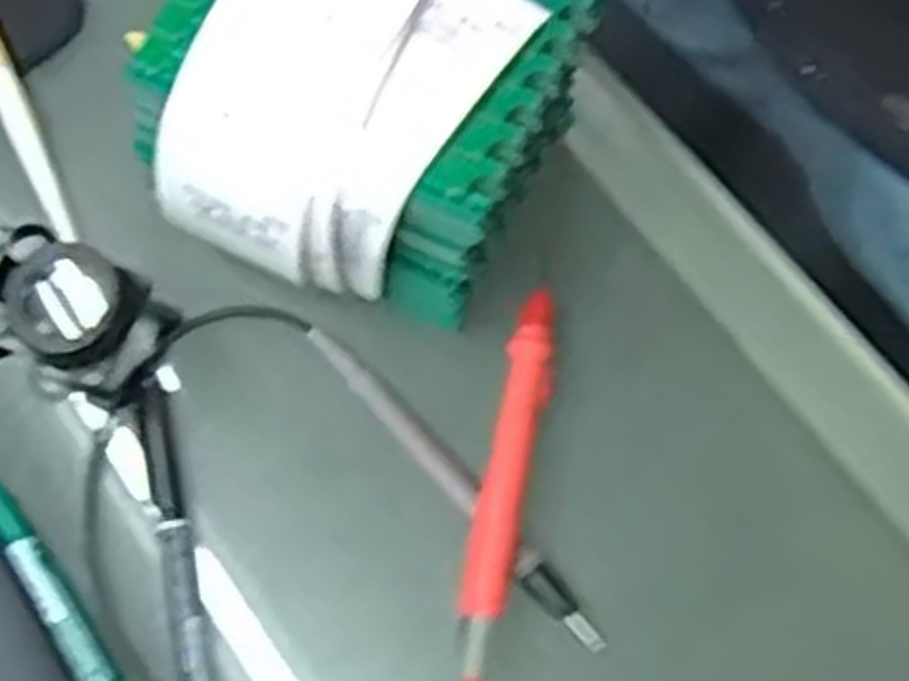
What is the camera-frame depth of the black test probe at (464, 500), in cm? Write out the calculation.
Opposite edges: (312, 326), (602, 651)
Actual size parallel to the image plane ≈ 14.4 cm
Size in pixels = √((602 − 312)² + (651 − 326)²) = 436 px
Focal length ≈ 1340 px
Depth = focal length × actual size / size in pixels = 1340 × 14.4 / 436 = 44.3 cm
